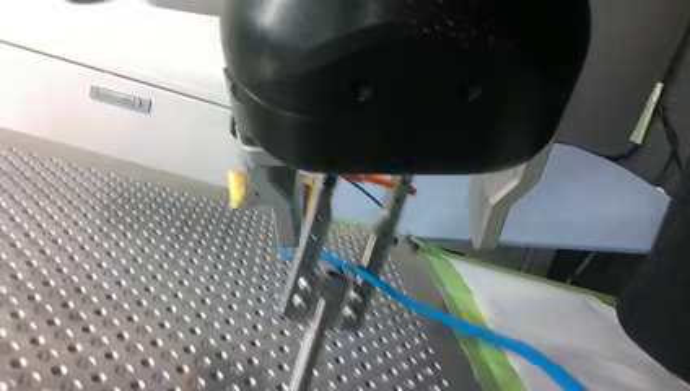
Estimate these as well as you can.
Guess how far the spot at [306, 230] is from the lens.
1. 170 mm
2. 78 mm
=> 1
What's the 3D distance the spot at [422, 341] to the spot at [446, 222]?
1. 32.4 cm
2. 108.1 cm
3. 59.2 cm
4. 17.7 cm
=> 1
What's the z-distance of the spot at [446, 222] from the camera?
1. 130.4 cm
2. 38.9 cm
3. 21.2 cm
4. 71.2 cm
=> 4
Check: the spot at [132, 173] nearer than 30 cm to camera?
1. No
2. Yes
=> 1
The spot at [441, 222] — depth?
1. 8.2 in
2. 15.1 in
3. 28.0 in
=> 3
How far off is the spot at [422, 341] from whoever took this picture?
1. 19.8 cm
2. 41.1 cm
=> 2
